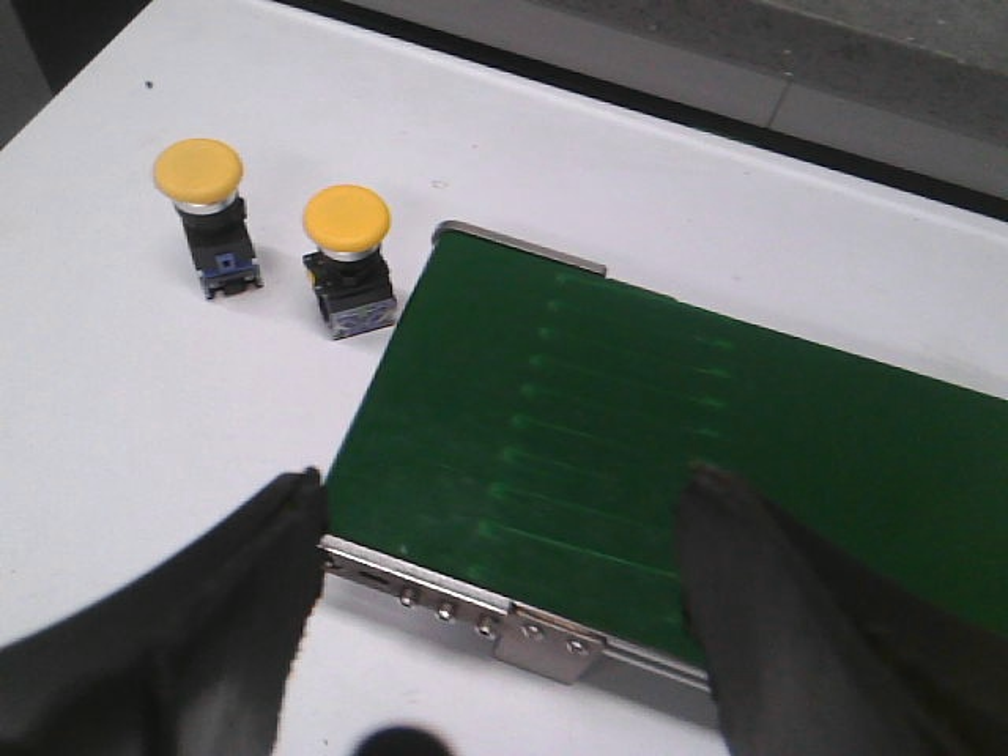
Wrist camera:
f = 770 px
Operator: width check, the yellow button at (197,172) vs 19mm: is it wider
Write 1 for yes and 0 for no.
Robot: 1
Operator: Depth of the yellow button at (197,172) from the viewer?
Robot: 345mm
